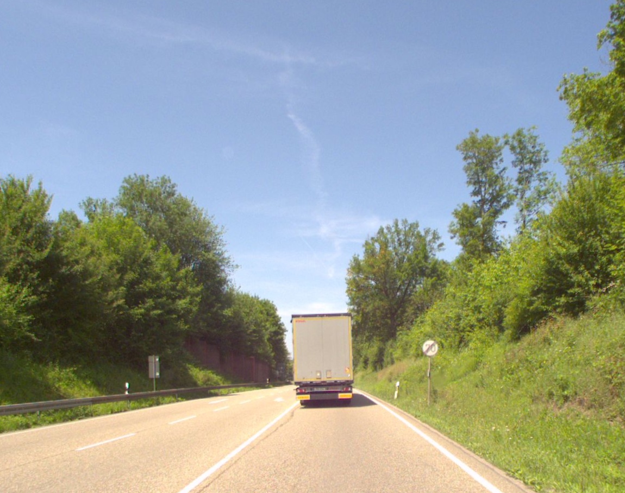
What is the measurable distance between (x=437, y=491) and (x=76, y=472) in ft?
19.6

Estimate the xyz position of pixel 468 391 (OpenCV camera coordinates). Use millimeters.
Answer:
(5255, 4759, 16997)

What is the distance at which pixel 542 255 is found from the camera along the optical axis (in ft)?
55.3

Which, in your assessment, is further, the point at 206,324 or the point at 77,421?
the point at 206,324

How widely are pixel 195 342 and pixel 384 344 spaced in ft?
78.5

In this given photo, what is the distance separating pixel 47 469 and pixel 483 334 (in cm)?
1884

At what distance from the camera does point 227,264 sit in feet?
218

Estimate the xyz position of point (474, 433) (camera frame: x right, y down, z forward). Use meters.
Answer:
(3.59, 4.02, 10.95)

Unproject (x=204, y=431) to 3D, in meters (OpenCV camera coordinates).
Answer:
(-2.98, 4.99, 13.85)

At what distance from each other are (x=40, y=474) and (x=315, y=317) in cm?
1426

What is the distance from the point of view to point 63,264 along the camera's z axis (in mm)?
27499

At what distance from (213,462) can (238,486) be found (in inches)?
83.9

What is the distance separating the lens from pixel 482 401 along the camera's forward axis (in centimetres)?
1472

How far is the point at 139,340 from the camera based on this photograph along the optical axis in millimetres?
35601

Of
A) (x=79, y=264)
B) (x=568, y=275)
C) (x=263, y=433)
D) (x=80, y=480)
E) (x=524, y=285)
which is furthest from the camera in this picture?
(x=79, y=264)

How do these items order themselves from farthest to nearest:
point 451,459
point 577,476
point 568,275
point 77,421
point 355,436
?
point 77,421 → point 568,275 → point 355,436 → point 451,459 → point 577,476

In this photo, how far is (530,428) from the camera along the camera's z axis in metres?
9.86

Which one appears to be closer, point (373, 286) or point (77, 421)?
point (77, 421)

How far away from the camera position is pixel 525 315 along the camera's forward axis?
18.3 m

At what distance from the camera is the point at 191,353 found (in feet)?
175

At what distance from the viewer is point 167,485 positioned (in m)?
6.92

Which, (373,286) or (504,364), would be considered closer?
(504,364)

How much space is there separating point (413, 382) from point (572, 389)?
763 inches
